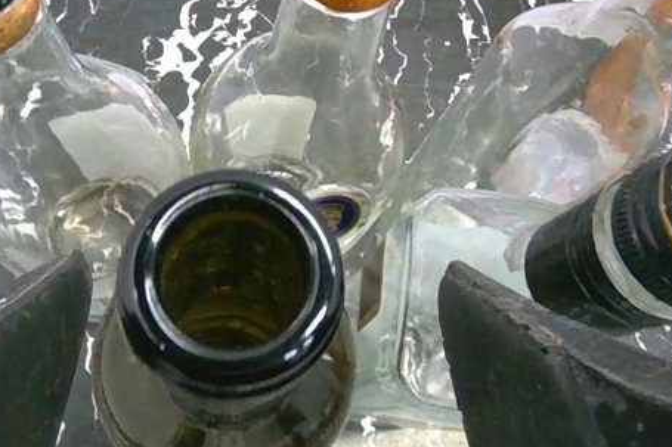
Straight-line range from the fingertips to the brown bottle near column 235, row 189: 6 centimetres.
